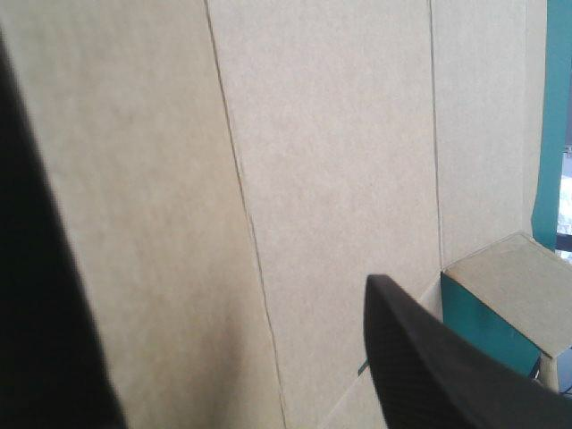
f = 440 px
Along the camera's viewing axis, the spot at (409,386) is 8 cm out.
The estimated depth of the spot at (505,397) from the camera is 6 cm.
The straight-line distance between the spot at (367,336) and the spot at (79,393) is 7 cm.
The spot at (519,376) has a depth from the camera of 7 cm.
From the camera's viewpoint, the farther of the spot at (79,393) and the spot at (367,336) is the spot at (367,336).
